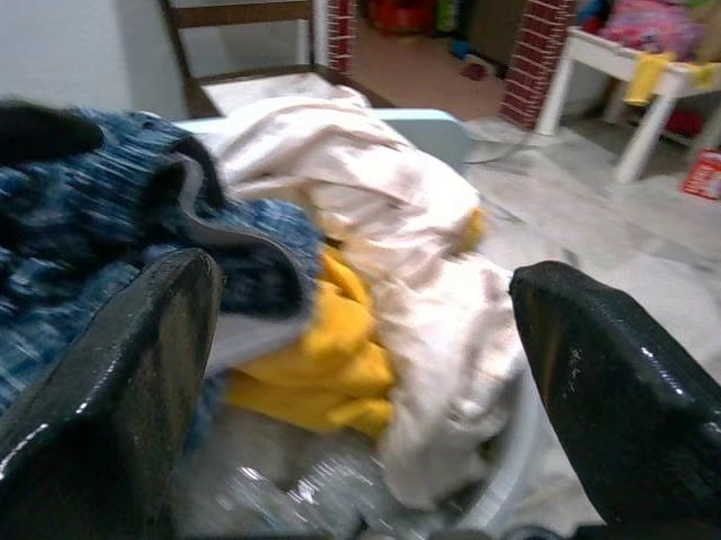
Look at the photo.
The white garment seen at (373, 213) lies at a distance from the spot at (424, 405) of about 145 mm.
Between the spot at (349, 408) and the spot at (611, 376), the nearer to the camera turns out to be the spot at (611, 376).
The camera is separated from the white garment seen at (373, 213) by 340 mm.
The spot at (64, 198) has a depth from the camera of 247 mm.
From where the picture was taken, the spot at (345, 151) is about 349 mm away.
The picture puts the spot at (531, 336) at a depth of 95 mm.
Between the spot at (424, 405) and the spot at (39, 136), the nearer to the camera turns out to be the spot at (39, 136).
